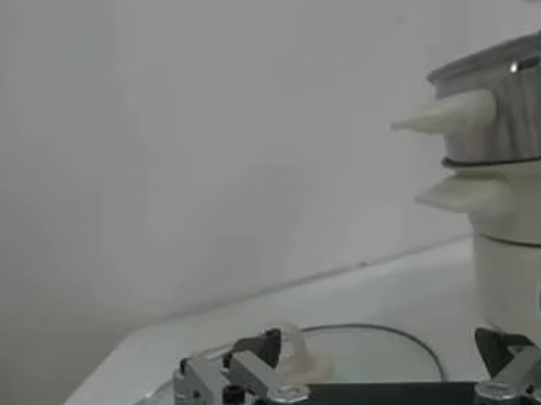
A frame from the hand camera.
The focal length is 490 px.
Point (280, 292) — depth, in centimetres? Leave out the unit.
69.7

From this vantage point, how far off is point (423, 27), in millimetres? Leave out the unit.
645

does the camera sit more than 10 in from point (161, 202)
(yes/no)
Yes.

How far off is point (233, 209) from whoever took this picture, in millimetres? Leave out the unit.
700

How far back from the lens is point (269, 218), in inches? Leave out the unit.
27.5

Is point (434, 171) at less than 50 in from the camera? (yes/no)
Yes.

